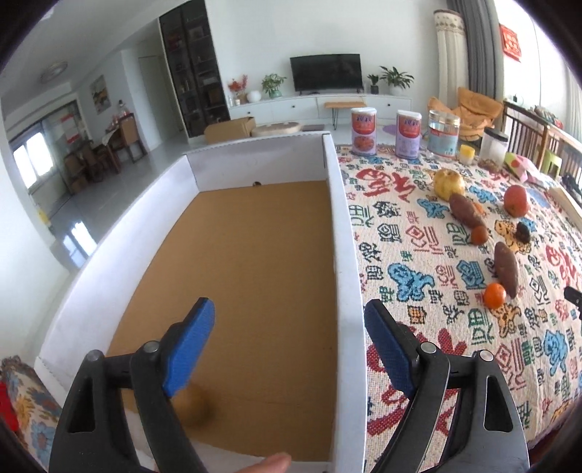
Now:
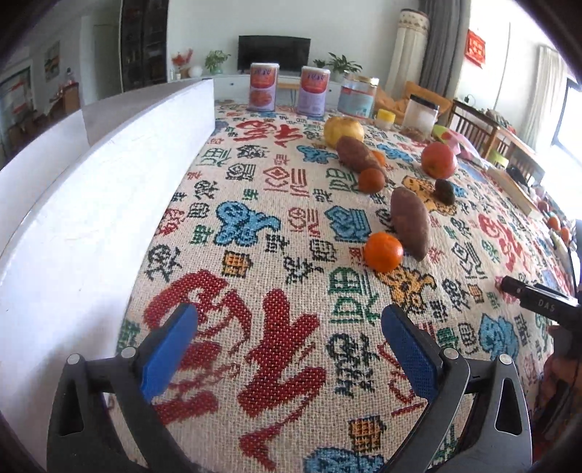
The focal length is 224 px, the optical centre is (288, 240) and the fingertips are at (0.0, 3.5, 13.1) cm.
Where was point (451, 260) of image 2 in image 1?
[529, 293]
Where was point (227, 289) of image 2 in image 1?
[416, 332]
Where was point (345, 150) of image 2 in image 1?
[457, 207]
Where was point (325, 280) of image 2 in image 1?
[466, 318]
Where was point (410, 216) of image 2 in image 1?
[508, 268]
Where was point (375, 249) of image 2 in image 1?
[491, 295]
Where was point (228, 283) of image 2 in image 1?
[416, 329]
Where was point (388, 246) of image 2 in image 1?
[498, 293]
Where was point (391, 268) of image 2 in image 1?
[499, 306]
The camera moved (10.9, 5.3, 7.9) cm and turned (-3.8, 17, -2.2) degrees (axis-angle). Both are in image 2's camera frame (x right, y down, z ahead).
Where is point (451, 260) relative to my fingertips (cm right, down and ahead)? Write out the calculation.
Same point in image 1: (529, 293)
Lens distortion: too large to triangulate
Depth ≈ 18.4 cm
Right of the camera ≈ 16.7 cm
Down from the camera ≈ 2.1 cm
Offset = (right, down, depth) - fingertips = (16.7, 2.1, 18.4) - (0.0, 3.5, 13.1) = (16.7, -1.4, 5.3) cm
Between the fingers? no
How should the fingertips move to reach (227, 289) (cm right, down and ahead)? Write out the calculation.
Same point in image 1: (416, 332)
Lens distortion: too large to triangulate
Depth ≈ 14.7 cm
Right of the camera ≈ -4.2 cm
Down from the camera ≈ 3.4 cm
Offset = (right, down, depth) - fingertips = (-4.2, 3.4, 14.7) - (0.0, 3.5, 13.1) = (-4.2, -0.1, 1.6) cm
Between the fingers? no
